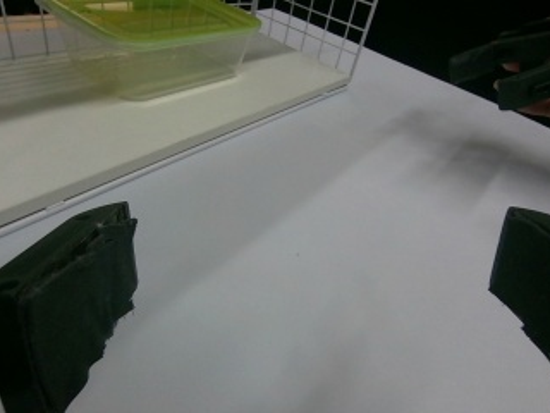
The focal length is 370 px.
Question: From where this photo was taken, how far away is the surface at (466, 112) (m)? Roughly is fine.
Answer: 0.46 m.

Question: How far from the camera would you say the surface at (158, 388) is (m)? Roughly is fine.
Answer: 0.15 m.

Question: Find the distance between the tub at (148, 42) and the camera. [m] Roughly is fine.
Answer: 0.25 m.

Question: Length of the straight line joining the surface at (107, 260) and the tub at (148, 42) (m)? Roughly is fine.
Answer: 0.22 m.

Question: ok so the surface at (277, 172) and the surface at (107, 260), which one is further away from the camera in this shot
Answer: The surface at (277, 172).

Question: Which has the larger distance to the camera, the surface at (401, 367) or the surface at (420, 116)?
Answer: The surface at (420, 116).

Question: How far into the scene is the surface at (12, 166), counting from the camera (m)? Roughly is fine.
Answer: 0.20 m.

Question: How far apart, point to point, are the surface at (466, 112) and the surface at (158, 388) (m)? Roughly is fine.
Answer: 0.46 m.

